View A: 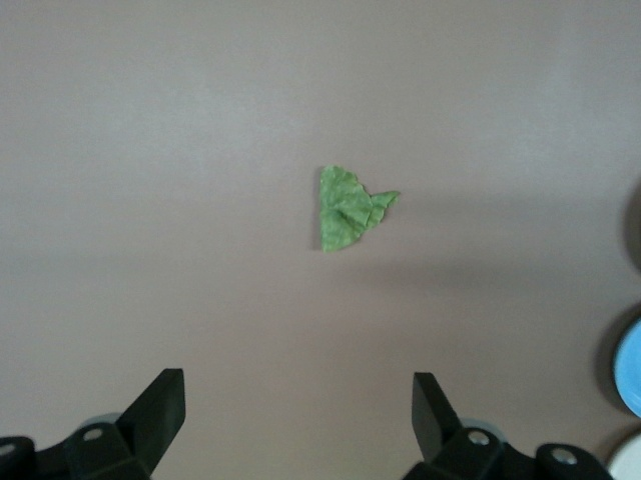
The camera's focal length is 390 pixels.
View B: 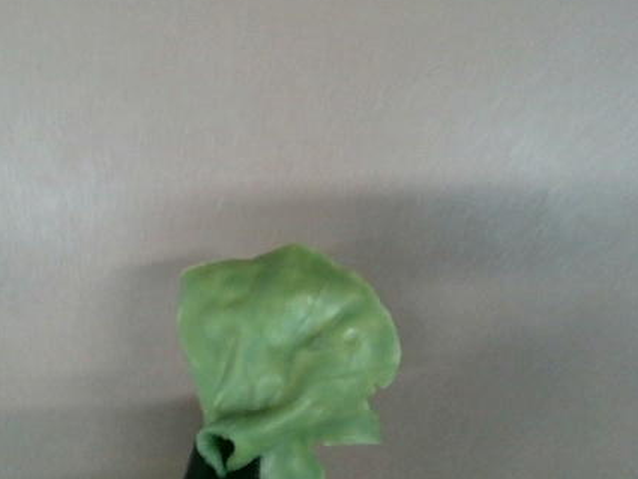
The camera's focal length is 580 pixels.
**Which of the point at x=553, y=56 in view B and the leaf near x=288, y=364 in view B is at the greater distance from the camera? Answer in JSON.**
{"answer": "point at x=553, y=56 in view B"}

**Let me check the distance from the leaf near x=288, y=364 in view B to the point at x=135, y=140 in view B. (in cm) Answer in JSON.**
{"answer_cm": 9.5}

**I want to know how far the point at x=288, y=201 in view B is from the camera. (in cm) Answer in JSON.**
{"answer_cm": 19.3}

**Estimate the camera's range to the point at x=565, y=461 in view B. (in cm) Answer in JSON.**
{"answer_cm": 21.5}

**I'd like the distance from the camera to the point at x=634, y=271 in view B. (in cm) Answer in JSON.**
{"answer_cm": 21.5}

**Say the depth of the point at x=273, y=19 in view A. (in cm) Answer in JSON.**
{"answer_cm": 48.3}

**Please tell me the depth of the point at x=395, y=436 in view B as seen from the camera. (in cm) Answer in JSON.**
{"answer_cm": 20.4}

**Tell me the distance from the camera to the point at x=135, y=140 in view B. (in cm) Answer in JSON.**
{"answer_cm": 18.3}

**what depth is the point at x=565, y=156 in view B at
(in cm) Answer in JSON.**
{"answer_cm": 20.8}

